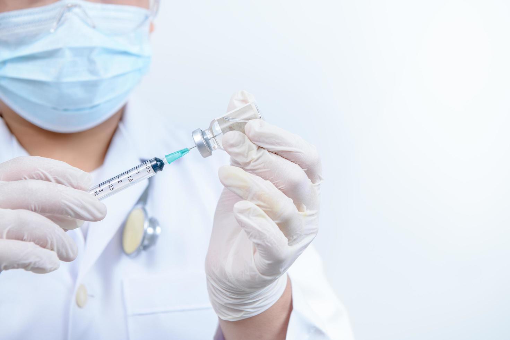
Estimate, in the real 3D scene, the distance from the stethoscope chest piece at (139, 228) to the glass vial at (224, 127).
17.9 cm

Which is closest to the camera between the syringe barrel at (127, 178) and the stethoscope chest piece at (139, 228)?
the syringe barrel

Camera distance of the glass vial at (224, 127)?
46.0 cm

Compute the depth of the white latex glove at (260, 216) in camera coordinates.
44.5 cm

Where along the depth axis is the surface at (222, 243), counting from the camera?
50.9 cm

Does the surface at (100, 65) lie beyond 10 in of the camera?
yes

